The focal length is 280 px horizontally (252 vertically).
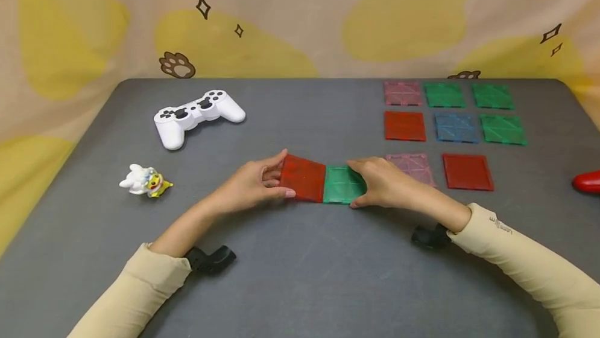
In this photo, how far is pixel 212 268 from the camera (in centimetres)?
40.3

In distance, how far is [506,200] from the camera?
0.435m

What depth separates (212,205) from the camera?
38.7 cm

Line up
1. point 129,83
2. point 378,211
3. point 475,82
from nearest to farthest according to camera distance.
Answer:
point 378,211 → point 475,82 → point 129,83

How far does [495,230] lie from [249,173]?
12.61 inches

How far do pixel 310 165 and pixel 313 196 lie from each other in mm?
63

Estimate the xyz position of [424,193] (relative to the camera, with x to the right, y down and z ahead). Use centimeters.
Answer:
(15.8, 3.5, 35.0)

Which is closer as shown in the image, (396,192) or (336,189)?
(396,192)

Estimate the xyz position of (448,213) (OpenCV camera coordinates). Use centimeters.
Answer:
(18.1, 6.0, 33.2)

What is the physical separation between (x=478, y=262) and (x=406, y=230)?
107 mm

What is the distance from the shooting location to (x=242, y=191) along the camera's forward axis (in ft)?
1.320

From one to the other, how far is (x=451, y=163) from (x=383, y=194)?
0.639ft

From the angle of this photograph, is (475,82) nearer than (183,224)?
No

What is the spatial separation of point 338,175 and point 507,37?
44.8 cm

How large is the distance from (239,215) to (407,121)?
36.5cm

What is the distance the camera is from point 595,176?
41.2cm

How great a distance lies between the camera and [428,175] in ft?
1.550

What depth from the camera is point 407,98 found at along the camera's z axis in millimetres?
573

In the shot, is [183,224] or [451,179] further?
[451,179]

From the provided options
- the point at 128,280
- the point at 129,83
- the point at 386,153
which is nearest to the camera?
the point at 128,280

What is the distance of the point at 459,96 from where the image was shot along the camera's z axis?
0.564 metres

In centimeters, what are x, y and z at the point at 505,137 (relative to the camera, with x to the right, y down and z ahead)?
(39.0, -6.5, 49.4)

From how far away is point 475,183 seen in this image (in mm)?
453
